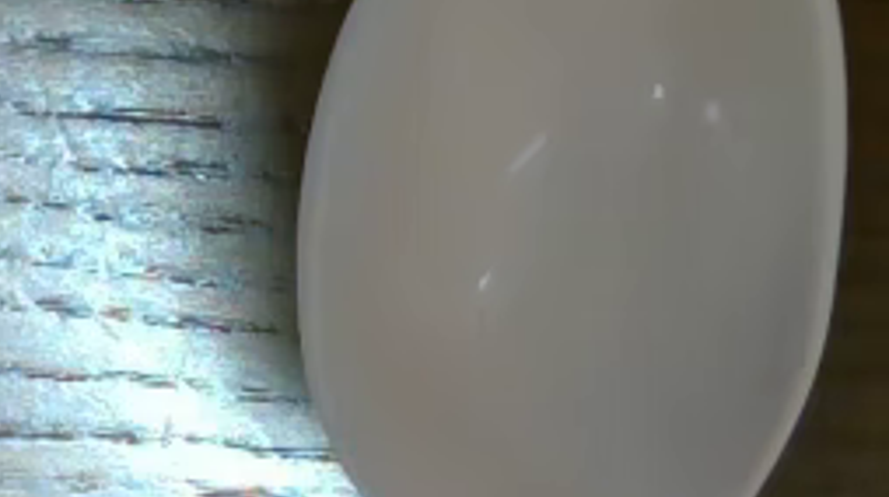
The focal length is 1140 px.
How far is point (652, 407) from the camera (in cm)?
7.5
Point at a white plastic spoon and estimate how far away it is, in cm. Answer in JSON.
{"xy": [565, 222], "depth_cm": 6.9}
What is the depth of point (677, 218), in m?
0.069
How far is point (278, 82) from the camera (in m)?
0.071
